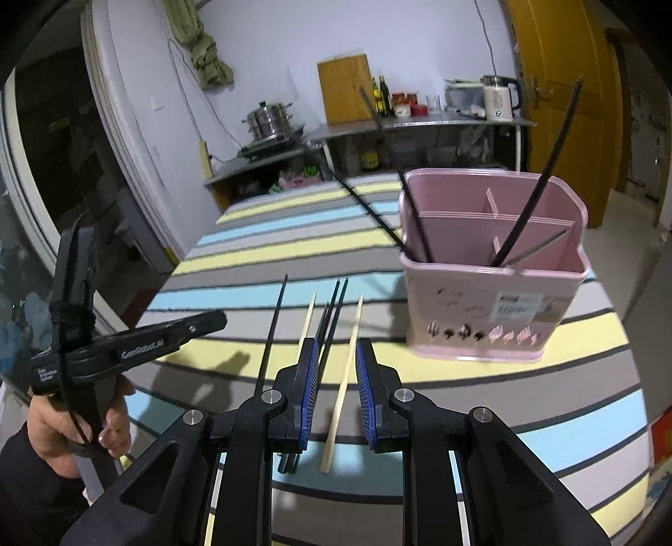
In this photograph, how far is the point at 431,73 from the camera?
1055 mm

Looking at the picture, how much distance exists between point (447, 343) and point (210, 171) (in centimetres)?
151.1

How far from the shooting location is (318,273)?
0.354 metres

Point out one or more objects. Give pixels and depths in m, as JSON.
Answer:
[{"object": "striped table", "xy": [483, 399], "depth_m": 0.174}, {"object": "lone black chopstick", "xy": [271, 332], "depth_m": 0.296}, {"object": "pale wooden chopstick", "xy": [342, 384], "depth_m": 0.224}, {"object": "pink utensil holder", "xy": [496, 290], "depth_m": 0.146}]

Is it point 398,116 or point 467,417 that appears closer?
point 467,417

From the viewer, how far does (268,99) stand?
132.5 cm

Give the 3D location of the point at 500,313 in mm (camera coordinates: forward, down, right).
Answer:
(161, 23, 122)

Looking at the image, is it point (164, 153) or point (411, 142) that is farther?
point (411, 142)

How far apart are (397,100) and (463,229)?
144.8cm

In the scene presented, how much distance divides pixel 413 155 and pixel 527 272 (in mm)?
1457

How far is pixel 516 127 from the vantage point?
2.733ft

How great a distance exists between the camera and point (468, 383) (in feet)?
0.621

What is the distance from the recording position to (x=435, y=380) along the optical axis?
202mm

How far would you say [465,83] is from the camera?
907 millimetres

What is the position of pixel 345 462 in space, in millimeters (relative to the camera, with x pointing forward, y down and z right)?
(169, 144, 9)

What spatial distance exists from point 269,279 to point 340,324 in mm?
147

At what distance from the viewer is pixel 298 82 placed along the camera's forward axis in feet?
4.050

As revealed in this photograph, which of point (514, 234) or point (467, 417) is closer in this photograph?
point (467, 417)
